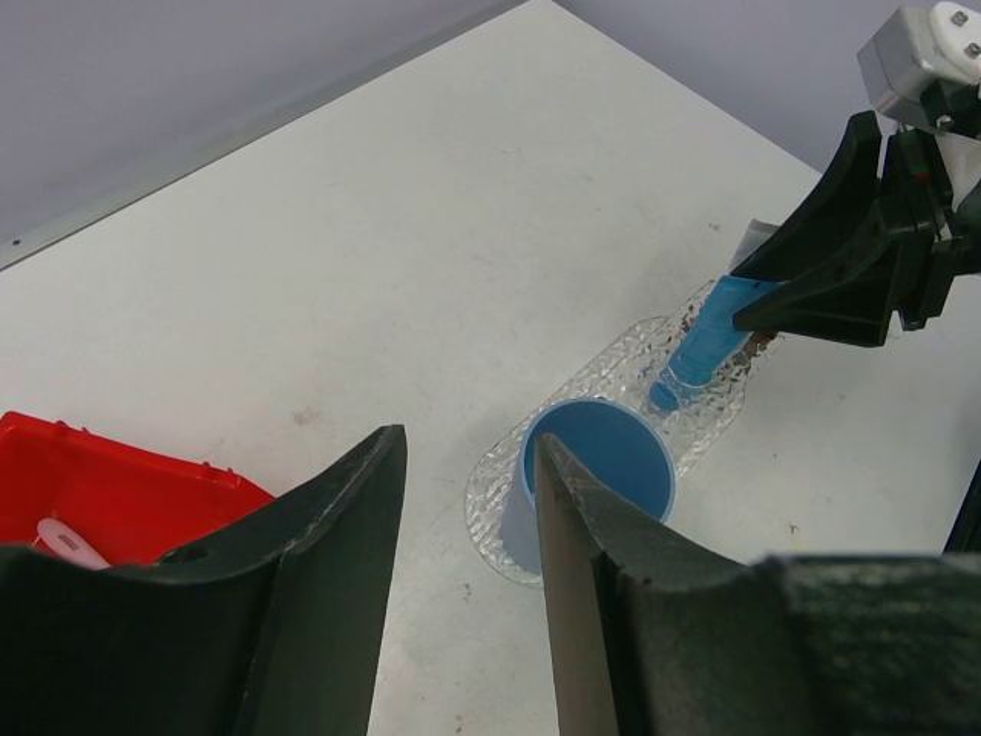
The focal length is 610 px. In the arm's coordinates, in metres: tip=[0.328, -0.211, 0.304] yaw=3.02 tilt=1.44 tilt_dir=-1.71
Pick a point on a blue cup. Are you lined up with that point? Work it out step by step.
Blue cup: at (607, 436)
Going straight down, the gripper lands at: (412, 630)
Error right in the picture ~ 0.104 m
Error up in the picture ~ 0.097 m
Picture right, in the arm's axes = (cos(yaw), sin(yaw)) = (cos(3.02), sin(3.02)) = (-0.993, 0.121)
Picture up, in the arm's axes = (-sin(yaw), cos(yaw)) = (-0.121, -0.993)
Move = error right * picture right + error up * picture up = 0.104 * (-0.993, 0.121) + 0.097 * (-0.121, -0.993) = (-0.115, -0.084) m
Target = tip + move = (0.328, -0.211) + (-0.115, -0.084) = (0.213, -0.295) m
Length of the move = sqrt((-0.115)**2 + (-0.084)**2) = 0.142 m
Lined up (within 0.02 m)? 0.142 >= 0.02, so no
